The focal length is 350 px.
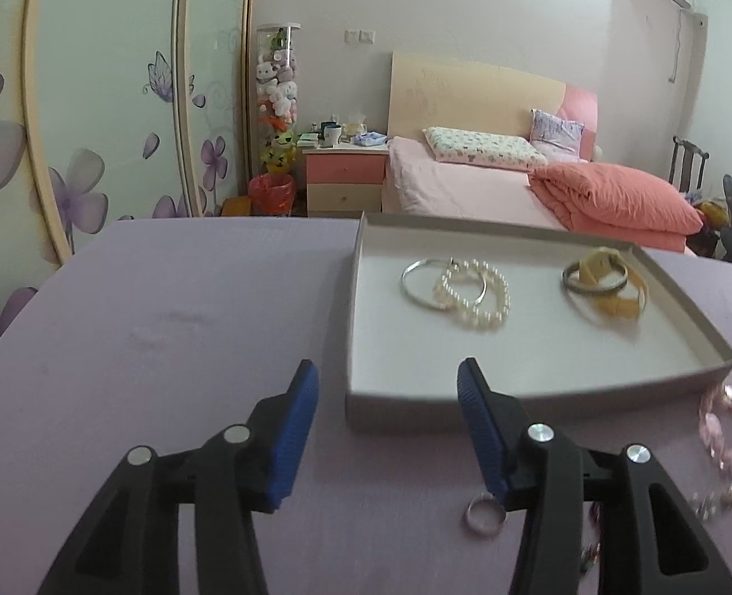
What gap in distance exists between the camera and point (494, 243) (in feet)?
1.062

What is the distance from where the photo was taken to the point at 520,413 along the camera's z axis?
8.3cm

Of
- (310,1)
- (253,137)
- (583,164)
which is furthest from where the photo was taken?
(253,137)

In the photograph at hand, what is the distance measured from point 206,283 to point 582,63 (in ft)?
8.662

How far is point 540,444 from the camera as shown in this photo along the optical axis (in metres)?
0.068

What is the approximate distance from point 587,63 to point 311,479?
273.3cm

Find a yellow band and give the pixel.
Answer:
(620,305)

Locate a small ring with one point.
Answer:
(484, 514)

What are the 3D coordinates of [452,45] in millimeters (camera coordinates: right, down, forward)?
(503, -1529, 1638)

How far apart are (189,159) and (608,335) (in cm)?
147.3

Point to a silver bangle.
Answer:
[419,283]

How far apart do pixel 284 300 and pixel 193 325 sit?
74 millimetres

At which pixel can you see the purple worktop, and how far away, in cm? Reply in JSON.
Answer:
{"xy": [166, 339], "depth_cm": 22.0}

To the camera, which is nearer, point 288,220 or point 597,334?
point 597,334

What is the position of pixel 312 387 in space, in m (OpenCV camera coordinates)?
(-0.018, 0.030, 0.111)

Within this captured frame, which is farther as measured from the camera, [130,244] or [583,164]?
[583,164]

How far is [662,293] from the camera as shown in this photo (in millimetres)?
266

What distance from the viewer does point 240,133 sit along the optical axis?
181.8 cm

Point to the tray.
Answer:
(531, 401)

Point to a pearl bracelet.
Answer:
[475,294]

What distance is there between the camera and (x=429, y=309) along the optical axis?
258mm

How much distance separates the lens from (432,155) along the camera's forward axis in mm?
1703

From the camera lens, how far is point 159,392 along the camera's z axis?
0.184 metres
